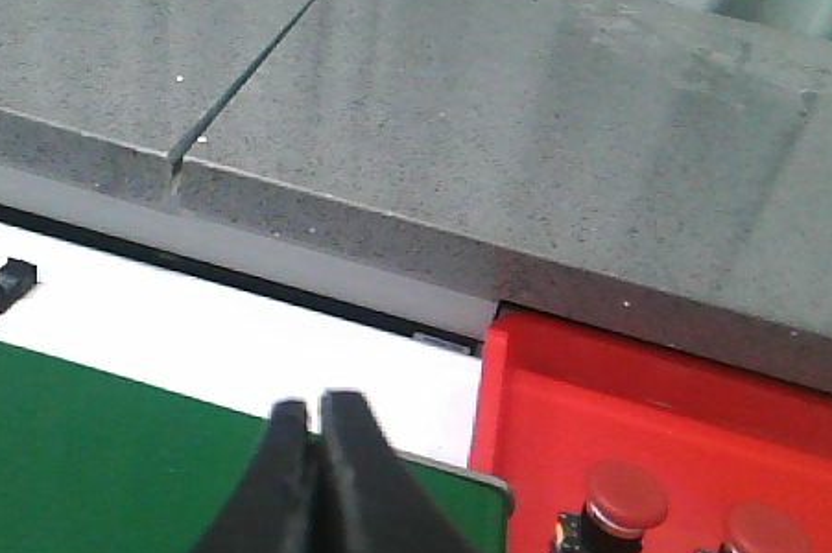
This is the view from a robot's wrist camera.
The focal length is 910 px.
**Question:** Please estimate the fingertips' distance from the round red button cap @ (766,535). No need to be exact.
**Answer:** 37cm

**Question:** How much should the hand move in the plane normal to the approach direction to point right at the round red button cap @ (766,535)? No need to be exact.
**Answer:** 20cm to the right / 20cm down

